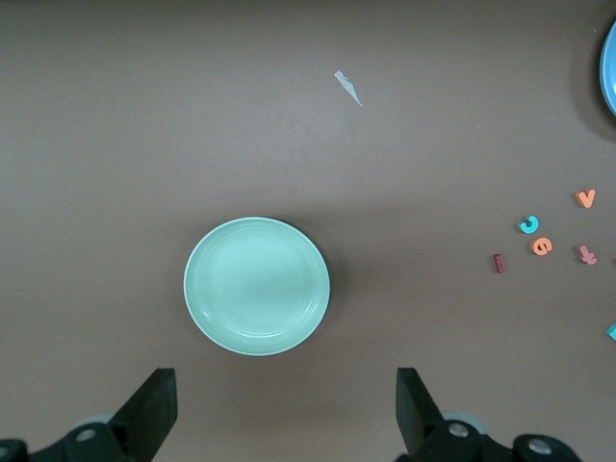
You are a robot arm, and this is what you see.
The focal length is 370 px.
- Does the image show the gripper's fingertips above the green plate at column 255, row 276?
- No.
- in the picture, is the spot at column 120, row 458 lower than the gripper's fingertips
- Yes.
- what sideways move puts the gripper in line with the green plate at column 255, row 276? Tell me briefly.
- Something like 68 millimetres left.
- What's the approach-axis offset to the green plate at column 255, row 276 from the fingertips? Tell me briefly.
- I'd say 357 millimetres.
